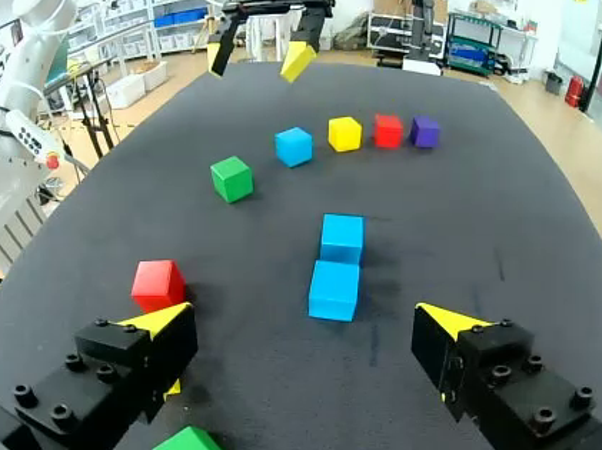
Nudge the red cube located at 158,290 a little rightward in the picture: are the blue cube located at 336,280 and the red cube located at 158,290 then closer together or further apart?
closer together

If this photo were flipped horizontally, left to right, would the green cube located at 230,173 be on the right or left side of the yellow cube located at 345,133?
right

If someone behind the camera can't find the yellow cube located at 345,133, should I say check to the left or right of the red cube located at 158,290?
right

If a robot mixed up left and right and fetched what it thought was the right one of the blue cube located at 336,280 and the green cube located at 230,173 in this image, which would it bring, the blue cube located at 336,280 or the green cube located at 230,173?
the green cube

